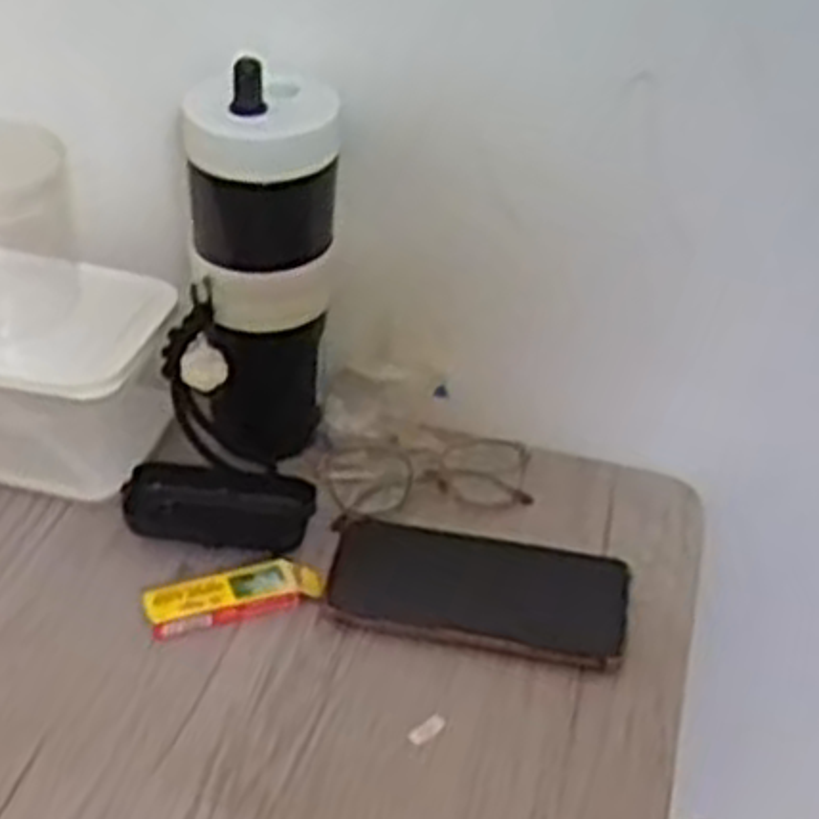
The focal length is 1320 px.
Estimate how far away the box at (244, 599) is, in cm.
73.2
